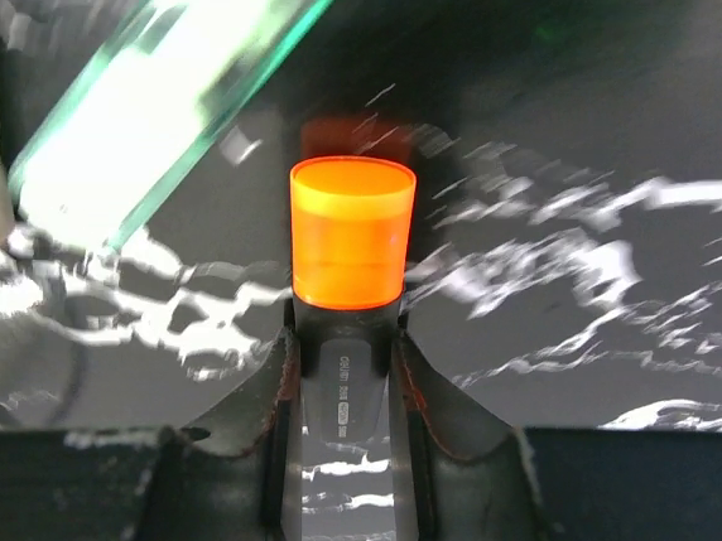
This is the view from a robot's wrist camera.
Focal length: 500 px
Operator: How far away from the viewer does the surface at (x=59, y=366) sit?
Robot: 6.6 in
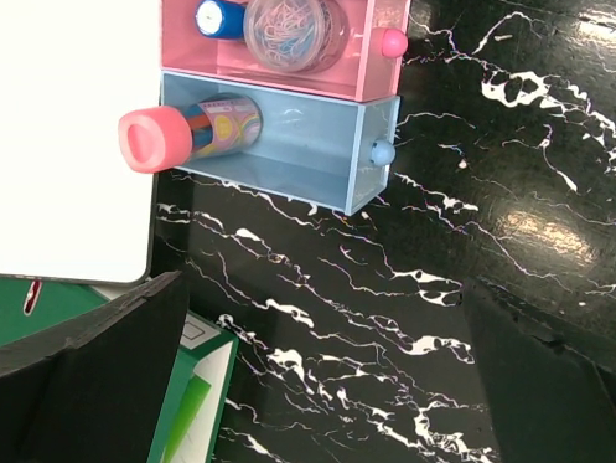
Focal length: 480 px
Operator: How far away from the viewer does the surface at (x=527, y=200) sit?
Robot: 13.4 in
